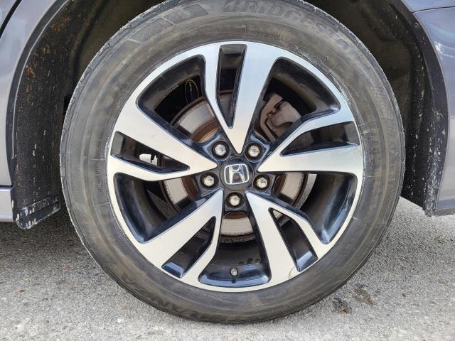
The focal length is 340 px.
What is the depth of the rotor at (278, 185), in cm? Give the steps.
Opposite edges: (162, 181), (315, 181)
True size ≈ 32.5 cm
Size in pixels = 315 − 162 = 153 px
Depth = focal length × true size / size in pixels = 340 × 32.5 / 153 = 72.2 cm
